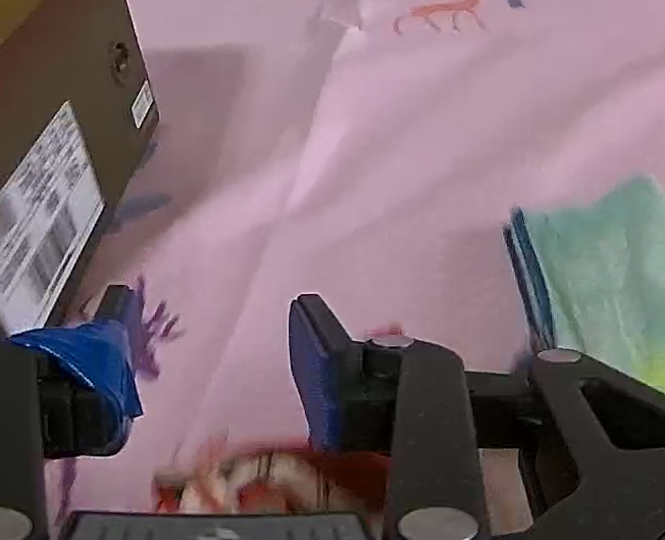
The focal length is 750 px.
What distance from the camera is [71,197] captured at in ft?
1.04

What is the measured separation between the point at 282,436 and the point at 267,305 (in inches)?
2.51

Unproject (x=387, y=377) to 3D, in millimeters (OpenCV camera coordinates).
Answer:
(8, 15, 104)

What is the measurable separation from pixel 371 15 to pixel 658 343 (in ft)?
1.02

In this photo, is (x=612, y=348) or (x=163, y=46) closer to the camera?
(x=612, y=348)

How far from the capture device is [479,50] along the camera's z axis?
418 mm

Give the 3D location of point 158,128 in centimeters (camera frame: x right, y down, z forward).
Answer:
(-9.8, -7.9, 41.6)

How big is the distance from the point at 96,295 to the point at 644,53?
308 millimetres

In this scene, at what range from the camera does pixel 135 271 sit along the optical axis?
31.9cm

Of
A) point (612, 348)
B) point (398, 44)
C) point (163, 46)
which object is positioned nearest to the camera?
point (612, 348)

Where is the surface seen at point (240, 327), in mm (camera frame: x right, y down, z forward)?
(-35, 22, 292)

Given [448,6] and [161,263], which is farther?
[448,6]

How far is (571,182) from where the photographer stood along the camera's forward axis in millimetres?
320

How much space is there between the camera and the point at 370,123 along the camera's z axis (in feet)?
1.24

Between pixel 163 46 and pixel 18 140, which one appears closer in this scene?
pixel 18 140

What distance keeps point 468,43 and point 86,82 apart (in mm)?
221

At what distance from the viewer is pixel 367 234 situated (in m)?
0.32

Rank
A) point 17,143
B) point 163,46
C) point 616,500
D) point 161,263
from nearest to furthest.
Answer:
1. point 616,500
2. point 17,143
3. point 161,263
4. point 163,46

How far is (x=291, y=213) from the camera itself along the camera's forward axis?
337 millimetres

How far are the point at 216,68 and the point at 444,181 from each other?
0.19 m

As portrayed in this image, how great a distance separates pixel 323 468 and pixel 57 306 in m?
0.16

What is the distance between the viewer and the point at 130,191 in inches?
14.74

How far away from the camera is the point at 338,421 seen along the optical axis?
0.328 ft
